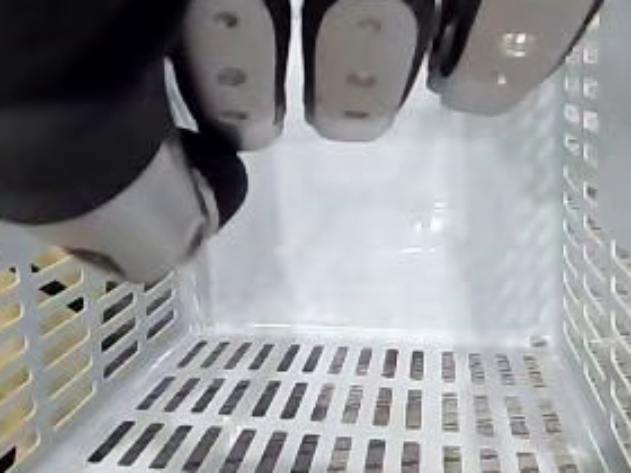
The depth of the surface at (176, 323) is 40.4 cm.
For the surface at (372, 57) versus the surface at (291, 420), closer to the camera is the surface at (372, 57).
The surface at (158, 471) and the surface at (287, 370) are 10.0 cm apart.
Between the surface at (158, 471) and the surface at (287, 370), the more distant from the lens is the surface at (287, 370).
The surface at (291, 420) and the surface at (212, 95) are 26.3 cm apart.
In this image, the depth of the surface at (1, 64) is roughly 5.7 cm.
